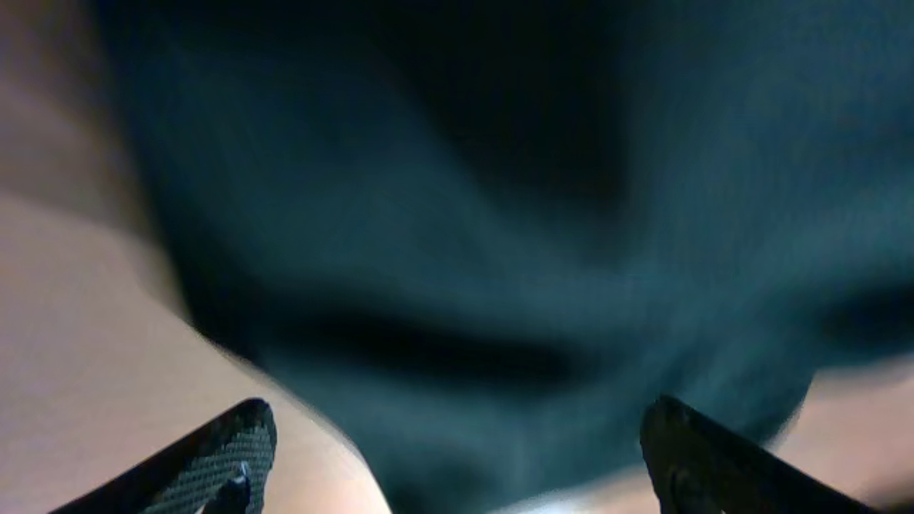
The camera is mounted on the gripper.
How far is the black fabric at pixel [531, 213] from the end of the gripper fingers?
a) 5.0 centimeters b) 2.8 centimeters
a)
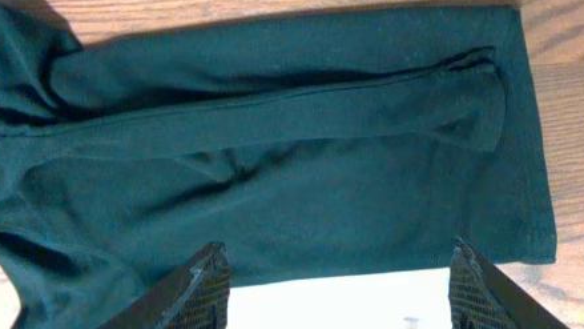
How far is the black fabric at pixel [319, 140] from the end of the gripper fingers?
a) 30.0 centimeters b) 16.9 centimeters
a)
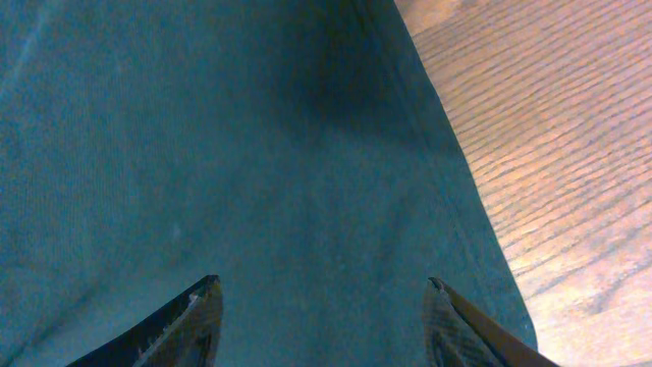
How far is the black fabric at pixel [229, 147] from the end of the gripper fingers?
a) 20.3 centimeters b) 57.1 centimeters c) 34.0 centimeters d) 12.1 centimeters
d)
